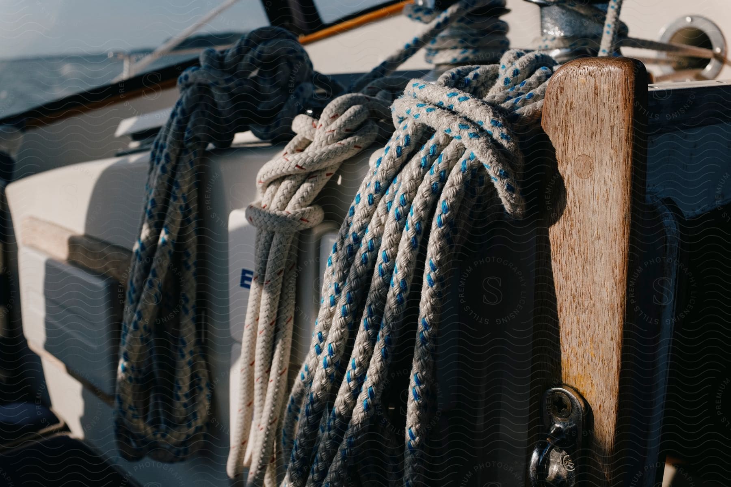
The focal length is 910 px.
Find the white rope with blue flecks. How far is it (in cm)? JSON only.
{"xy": [172, 237], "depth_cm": 87.9}
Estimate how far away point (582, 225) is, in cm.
63.2
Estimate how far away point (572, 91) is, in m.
0.630
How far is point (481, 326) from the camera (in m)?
0.685
